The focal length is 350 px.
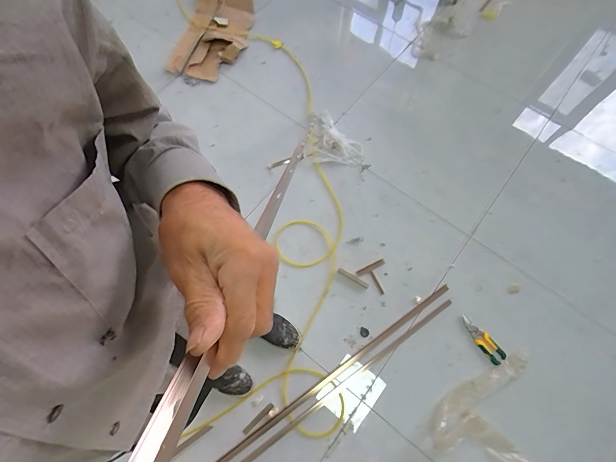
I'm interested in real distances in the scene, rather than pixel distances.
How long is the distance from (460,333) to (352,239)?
541 mm

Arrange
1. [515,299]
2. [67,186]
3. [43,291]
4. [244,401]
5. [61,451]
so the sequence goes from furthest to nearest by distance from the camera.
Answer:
[515,299], [244,401], [61,451], [67,186], [43,291]

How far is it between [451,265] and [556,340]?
44.1 cm

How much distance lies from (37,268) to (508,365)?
143.8 cm

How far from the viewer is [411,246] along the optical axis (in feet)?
4.71

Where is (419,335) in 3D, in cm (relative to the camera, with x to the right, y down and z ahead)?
(41.8, 39.5, 132.9)

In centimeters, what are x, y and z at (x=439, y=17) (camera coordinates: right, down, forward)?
(77.9, -126.6, 209.0)

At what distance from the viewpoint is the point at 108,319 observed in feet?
0.81

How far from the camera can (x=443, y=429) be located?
116.8 cm

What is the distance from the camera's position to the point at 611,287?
4.622ft

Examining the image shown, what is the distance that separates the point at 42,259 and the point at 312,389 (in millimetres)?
1210

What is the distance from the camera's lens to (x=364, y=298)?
4.484ft

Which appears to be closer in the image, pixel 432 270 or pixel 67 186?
pixel 67 186

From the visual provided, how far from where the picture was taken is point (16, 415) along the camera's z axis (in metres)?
0.20

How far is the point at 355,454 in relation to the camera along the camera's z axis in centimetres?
118.1

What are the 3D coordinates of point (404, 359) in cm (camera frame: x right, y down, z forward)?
(35.8, 47.5, 130.8)

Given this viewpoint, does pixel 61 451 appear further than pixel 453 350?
No

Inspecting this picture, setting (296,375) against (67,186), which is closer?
(67,186)

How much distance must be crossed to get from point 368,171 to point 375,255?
1.302 feet

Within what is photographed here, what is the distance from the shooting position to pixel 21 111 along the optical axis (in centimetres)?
17.0

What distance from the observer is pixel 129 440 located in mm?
335

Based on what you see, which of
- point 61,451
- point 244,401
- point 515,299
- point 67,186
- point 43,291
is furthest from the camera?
point 515,299

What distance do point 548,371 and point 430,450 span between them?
51.2 centimetres
